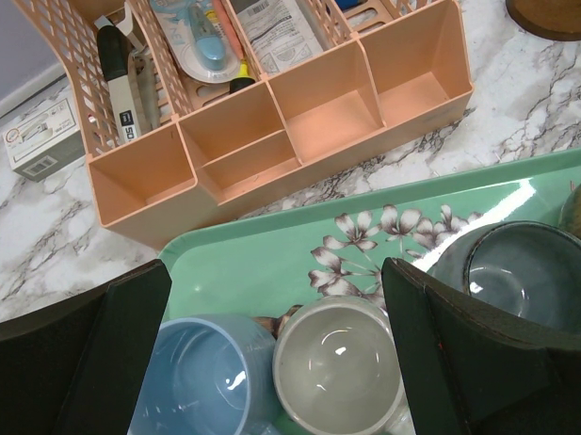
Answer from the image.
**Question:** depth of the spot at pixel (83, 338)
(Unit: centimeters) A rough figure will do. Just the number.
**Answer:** 9

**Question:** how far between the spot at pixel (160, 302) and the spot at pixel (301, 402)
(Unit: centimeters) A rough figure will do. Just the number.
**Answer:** 14

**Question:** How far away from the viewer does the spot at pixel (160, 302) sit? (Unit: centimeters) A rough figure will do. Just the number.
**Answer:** 14

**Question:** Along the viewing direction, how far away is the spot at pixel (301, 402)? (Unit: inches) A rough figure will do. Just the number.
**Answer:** 9

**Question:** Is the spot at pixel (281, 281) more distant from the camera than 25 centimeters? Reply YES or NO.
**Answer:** YES.

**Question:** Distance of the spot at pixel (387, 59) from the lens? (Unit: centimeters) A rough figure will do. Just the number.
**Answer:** 33

